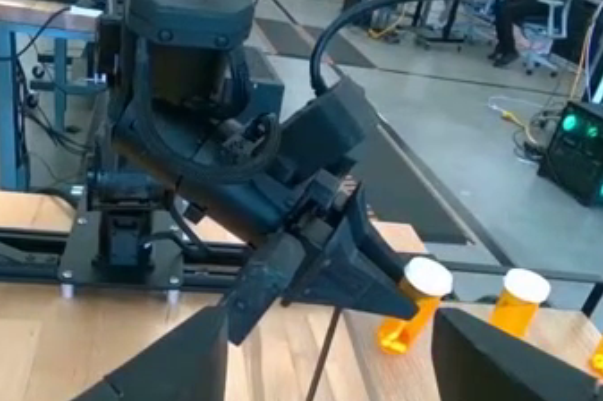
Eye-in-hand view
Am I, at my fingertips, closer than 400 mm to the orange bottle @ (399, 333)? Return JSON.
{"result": true}

